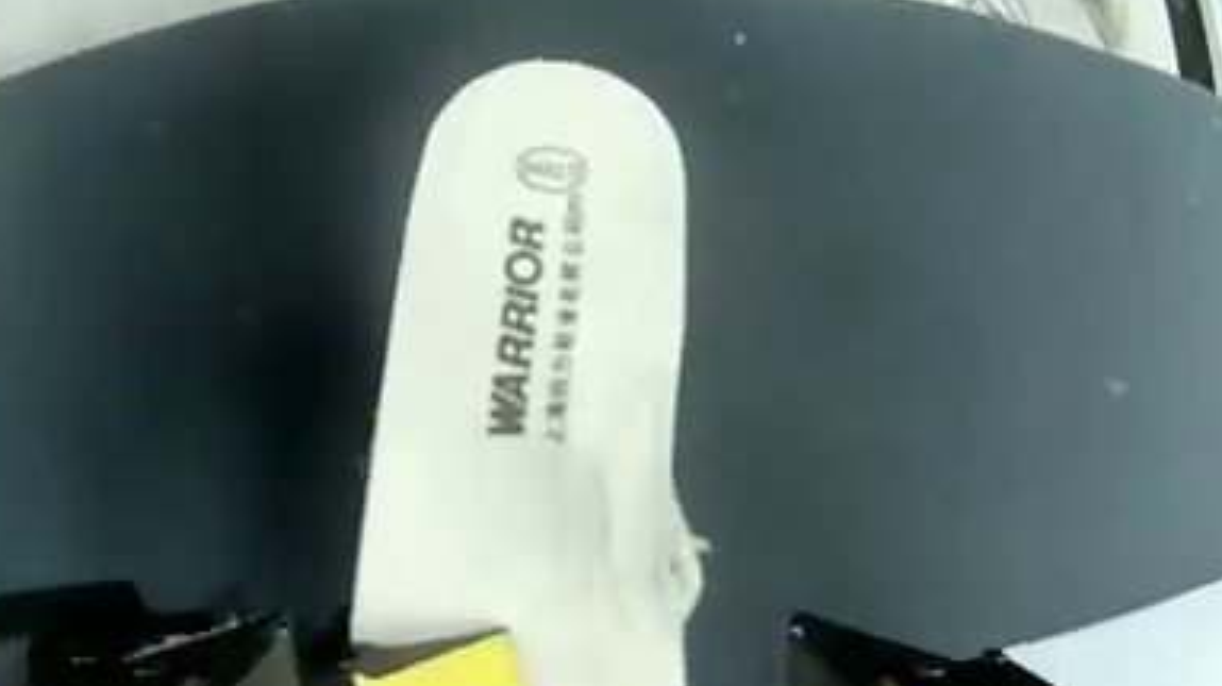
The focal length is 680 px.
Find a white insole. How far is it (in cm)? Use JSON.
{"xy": [521, 473], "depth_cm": 15.3}
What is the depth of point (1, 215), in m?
0.310
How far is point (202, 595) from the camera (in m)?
0.348
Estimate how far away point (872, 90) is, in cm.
27.8
